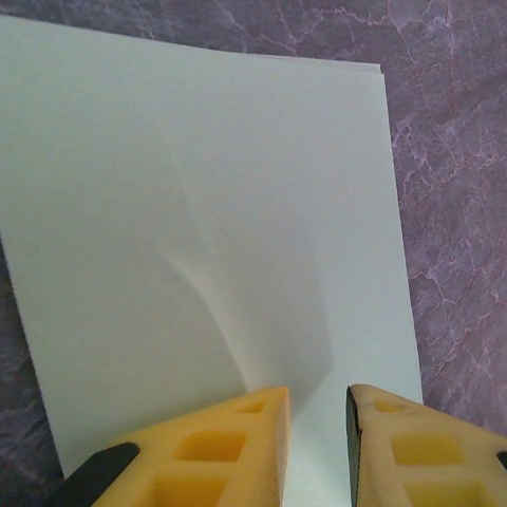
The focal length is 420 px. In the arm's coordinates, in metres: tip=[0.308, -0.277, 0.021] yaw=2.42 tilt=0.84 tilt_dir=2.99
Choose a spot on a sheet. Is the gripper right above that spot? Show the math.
Sheet: pixel (186, 190)
Going straight down, the gripper lands at: (287, 397)
Offset right in the image ≈ -0.025 m
Offset up in the image ≈ 0.048 m
Image right, in the arm's axes = (cos(yaw), sin(yaw)) = (cos(2.42), sin(2.42)) = (-0.751, 0.661)
Image up, in the arm's axes = (-sin(yaw), cos(yaw)) = (-0.661, -0.751)
Move = offset right · image right + offset up · image up = -0.025 · (-0.751, 0.661) + 0.048 · (-0.661, -0.751) = (-0.013, -0.053) m
Target = tip + move = (0.308, -0.277) + (-0.013, -0.053) = (0.295, -0.330) m
Length of the move = √((-0.013)² + (-0.053)²) = 0.055 m
Lined up (within 0.02 m)? 0.055 ≥ 0.02, so no
